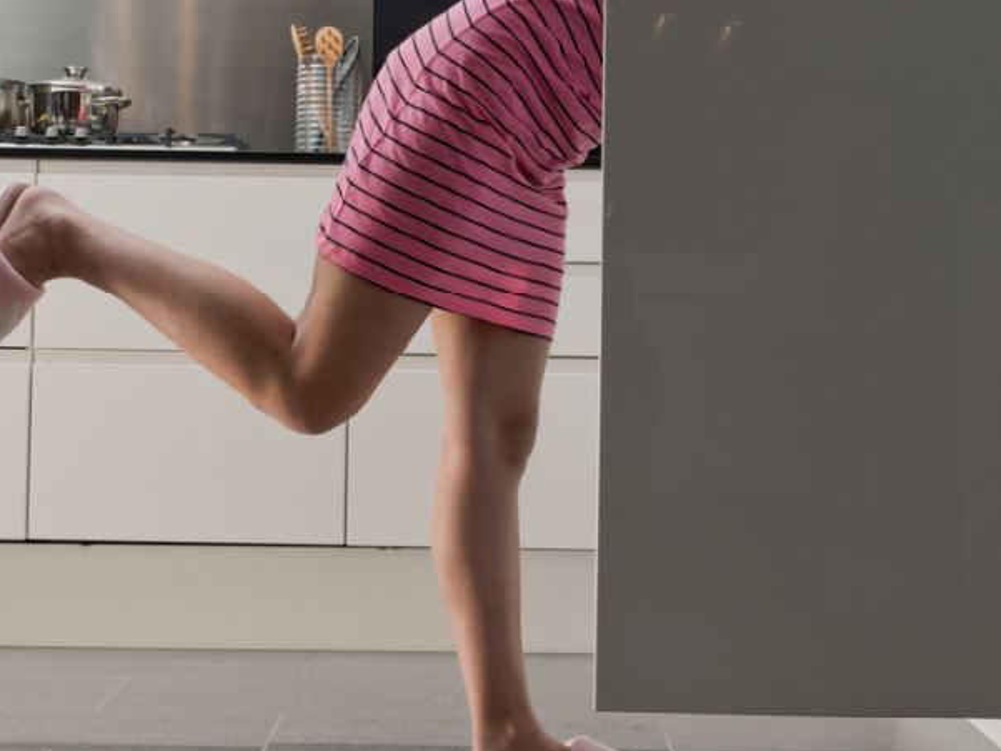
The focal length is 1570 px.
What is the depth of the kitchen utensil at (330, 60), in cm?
336.3
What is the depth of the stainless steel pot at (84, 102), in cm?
329.3
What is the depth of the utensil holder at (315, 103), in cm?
336.1
